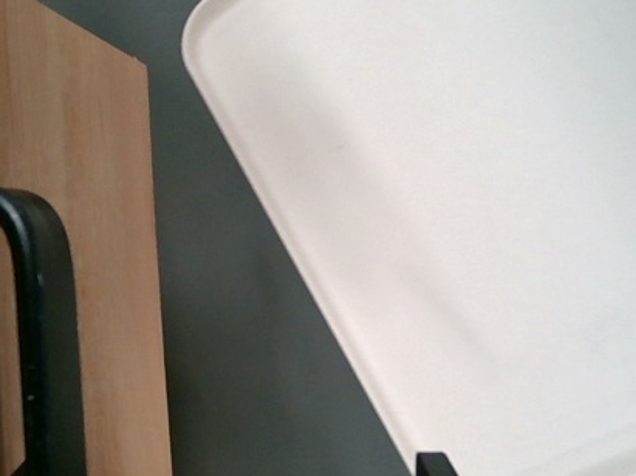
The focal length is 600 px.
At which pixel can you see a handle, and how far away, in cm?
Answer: x=48, y=399, 11.6 cm
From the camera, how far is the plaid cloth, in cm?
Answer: no plaid cloth in view
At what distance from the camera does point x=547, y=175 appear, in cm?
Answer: 35.1
